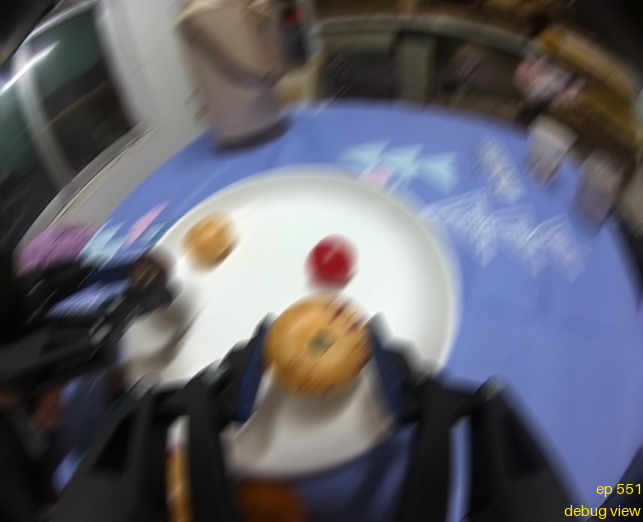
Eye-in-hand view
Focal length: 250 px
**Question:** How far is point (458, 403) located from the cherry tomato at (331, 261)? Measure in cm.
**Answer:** roughly 12.1 centimetres

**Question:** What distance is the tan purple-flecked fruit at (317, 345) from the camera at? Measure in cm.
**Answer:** roughly 9.8 centimetres

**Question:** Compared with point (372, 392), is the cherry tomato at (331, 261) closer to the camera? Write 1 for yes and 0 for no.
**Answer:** 0

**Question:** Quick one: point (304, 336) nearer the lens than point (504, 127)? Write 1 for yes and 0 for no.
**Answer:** 1

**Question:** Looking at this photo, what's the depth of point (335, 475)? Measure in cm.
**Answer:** roughly 10.5 centimetres

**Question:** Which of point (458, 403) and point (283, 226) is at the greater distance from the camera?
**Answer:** point (283, 226)

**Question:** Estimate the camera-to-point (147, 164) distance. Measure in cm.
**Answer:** roughly 103.2 centimetres

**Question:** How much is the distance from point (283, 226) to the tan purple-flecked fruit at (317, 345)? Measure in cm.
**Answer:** roughly 15.5 centimetres

